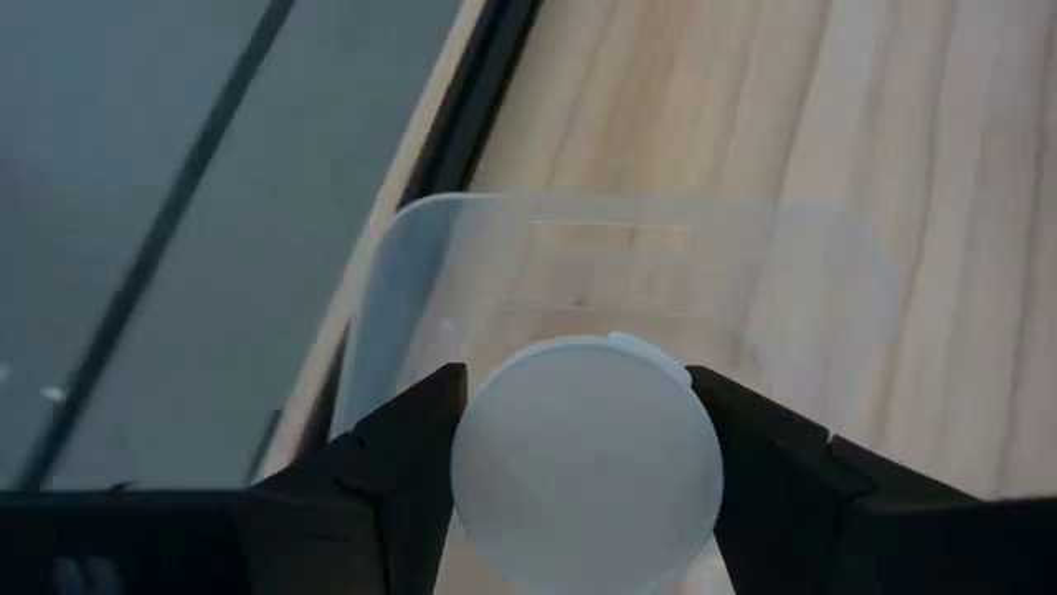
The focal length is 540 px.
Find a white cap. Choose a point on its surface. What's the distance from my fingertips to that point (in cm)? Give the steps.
Where the fingertips would meet: at (582, 395), depth ≈ 11.0 cm
White cap: at (588, 463), depth ≈ 8.5 cm
Forward = object depth - fingertip depth = 8.5 - 11.0 = -2.5 cm
Right of the fingertips ≈ -0.1 cm
Down from the fingertips ≈ 0.6 cm
Total distance = √(forward² + right² + down²) = √((-2.5)² + (-0.1)² + 0.6²) = 2.6 cm
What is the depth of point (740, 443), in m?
0.08
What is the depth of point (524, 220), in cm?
22.2
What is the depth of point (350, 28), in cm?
105.4
